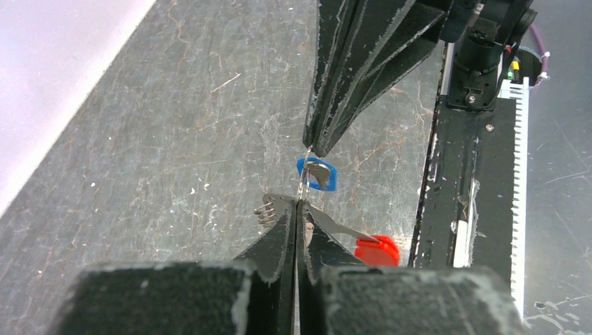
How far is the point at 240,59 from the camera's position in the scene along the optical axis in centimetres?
61.7

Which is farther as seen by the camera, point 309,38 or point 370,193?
point 309,38

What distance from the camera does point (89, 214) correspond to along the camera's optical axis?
516 millimetres

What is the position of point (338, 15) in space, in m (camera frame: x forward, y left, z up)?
(0.107, -0.013, 0.054)

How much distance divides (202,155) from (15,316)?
36.9 centimetres

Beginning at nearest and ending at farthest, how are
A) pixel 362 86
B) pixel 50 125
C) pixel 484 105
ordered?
1. pixel 362 86
2. pixel 484 105
3. pixel 50 125

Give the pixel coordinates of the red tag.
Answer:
(378, 251)

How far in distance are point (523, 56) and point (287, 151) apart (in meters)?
0.43

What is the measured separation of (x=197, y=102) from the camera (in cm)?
58.7

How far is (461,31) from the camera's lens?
5.45 inches

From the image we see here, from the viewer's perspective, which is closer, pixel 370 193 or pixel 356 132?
pixel 370 193

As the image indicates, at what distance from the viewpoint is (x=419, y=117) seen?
0.49m

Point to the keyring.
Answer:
[305,166]

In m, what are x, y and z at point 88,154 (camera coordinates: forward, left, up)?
(0.578, 0.411, 0.027)

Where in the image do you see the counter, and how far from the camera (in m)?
(174, 139), 0.555 m

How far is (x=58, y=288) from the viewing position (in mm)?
466

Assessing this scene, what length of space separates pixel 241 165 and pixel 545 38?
22.18 inches

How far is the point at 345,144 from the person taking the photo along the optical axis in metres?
0.49

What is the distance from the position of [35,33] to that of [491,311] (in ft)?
2.61

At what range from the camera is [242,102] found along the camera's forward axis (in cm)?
56.6
